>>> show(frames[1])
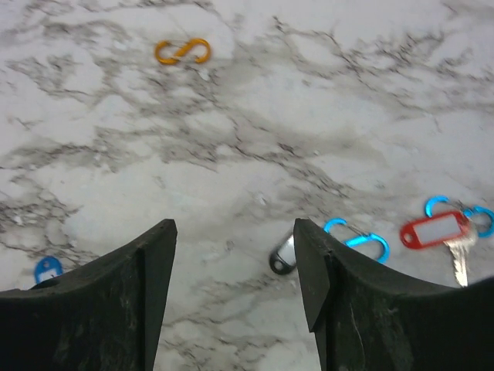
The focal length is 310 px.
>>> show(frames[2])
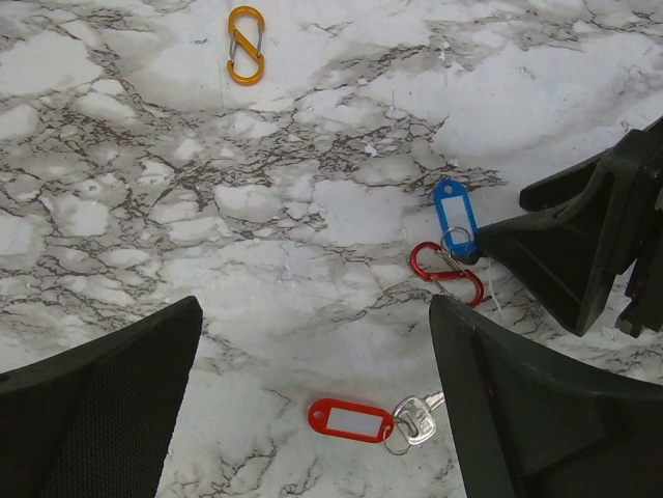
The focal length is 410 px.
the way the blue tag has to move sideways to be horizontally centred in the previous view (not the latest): right.
